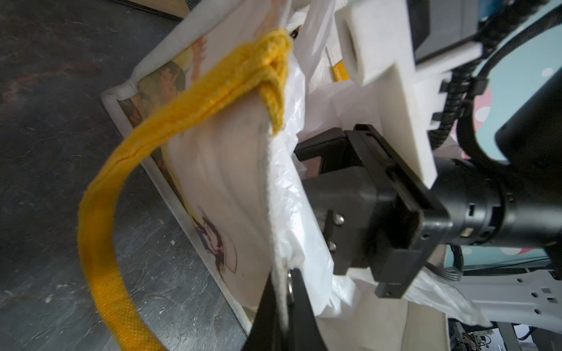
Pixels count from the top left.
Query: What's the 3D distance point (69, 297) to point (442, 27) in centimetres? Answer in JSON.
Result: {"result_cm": 26.7}
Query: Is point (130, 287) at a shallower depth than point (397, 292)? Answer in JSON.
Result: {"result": false}
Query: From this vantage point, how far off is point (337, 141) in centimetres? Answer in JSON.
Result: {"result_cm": 14.0}
